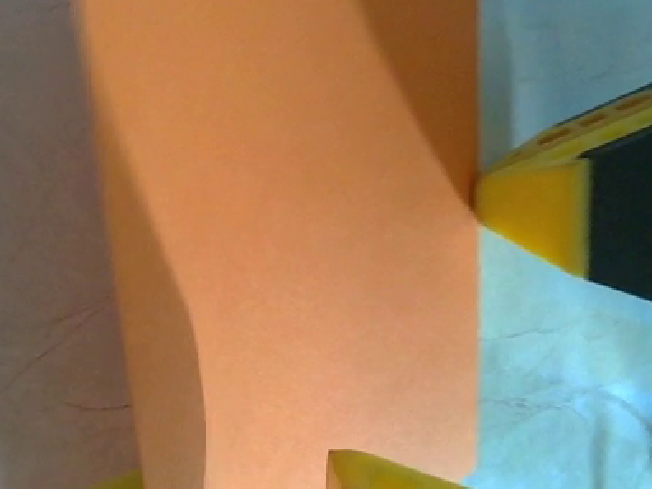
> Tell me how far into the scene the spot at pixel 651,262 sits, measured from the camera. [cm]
Around 18.2cm
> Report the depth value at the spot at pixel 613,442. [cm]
Around 33.6cm
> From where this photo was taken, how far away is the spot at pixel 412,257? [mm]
Around 193mm
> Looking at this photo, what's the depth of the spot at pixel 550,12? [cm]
Around 22.6cm
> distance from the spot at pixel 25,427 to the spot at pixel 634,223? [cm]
Around 15.7cm
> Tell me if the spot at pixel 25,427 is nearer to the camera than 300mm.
Yes
